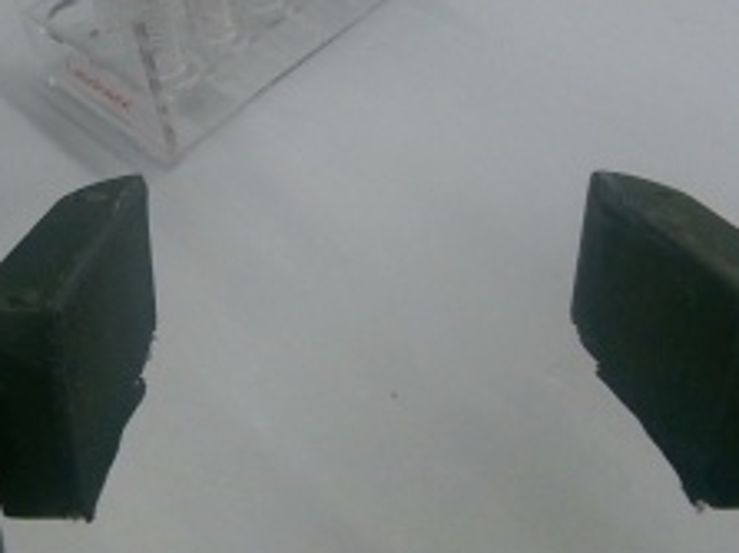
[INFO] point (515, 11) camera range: 31.0 cm
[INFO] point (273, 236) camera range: 23.8 cm
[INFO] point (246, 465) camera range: 19.5 cm
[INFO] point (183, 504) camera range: 18.9 cm
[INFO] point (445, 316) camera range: 22.3 cm
